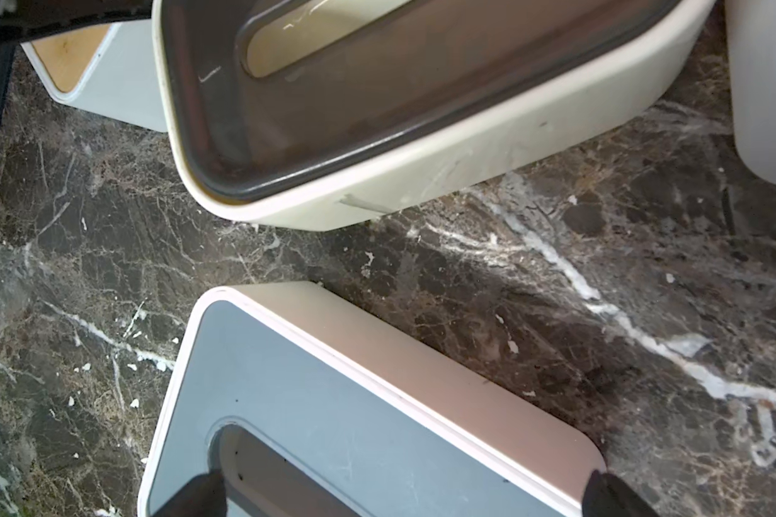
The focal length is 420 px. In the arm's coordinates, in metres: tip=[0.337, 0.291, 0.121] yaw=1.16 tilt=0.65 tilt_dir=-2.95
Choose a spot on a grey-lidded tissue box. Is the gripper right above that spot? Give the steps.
Grey-lidded tissue box: pixel (325, 360)
Spot straight below the gripper: (460, 426)
Gap right in the image ≈ -0.050 m
Gap up in the image ≈ 0.017 m
Image right, in the arm's axes = (cos(yaw), sin(yaw)) = (cos(1.16), sin(1.16)) = (0.399, 0.917)
Image up, in the arm's axes = (-sin(yaw), cos(yaw)) = (-0.917, 0.399)
Move = gap right × image right + gap up × image up = -0.050 × (0.399, 0.917) + 0.017 × (-0.917, 0.399) = (-0.036, -0.039) m
Target = tip + move = (0.337, 0.291) + (-0.036, -0.039) = (0.301, 0.252) m
Length of the move = √((-0.036)² + (-0.039)²) = 0.053 m
Lined up (within 0.02 m)? 0.053 ≥ 0.02, so no
